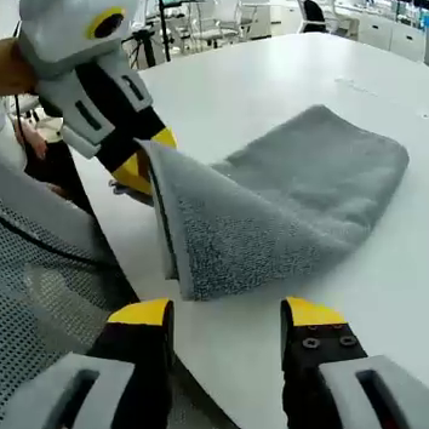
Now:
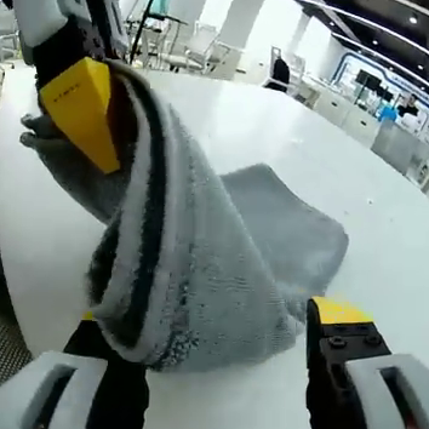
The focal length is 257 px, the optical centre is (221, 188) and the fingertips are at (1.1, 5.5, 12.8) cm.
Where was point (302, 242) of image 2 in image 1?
[359, 165]
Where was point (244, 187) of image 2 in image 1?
[303, 128]
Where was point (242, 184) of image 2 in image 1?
[301, 127]
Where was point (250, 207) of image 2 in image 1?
[309, 146]
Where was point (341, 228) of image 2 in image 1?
[398, 145]
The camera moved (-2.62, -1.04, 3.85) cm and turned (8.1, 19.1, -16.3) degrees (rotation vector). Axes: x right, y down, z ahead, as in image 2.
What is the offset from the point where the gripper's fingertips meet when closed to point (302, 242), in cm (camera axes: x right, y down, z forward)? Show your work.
Same point in image 1: (359, 165)
Lens distortion: too large to triangulate
Depth: about 27.8 cm
Right of the camera: about 9.2 cm
Down from the camera: about 6.2 cm
From the fingertips = (right, down, depth) - fingertips = (9.2, 6.2, 27.8) - (1.1, 5.5, 12.8) = (8.1, 0.7, 15.0) cm
Between the fingers? no
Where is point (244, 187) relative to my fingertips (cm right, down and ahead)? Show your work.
Same point in image 1: (303, 128)
Lens distortion: too large to triangulate
Depth: about 32.4 cm
Right of the camera = (x - centre x) * depth / focal length = (244 - 221) * 32.4 / 257 = 2.9 cm
Down from the camera = (y - centre y) * depth / focal length = (187 - 188) * 32.4 / 257 = -0.1 cm
From the fingertips = (right, down, depth) - fingertips = (2.9, -0.1, 32.4) - (1.1, 5.5, 12.8) = (1.8, -5.6, 19.6) cm
Between the fingers? no
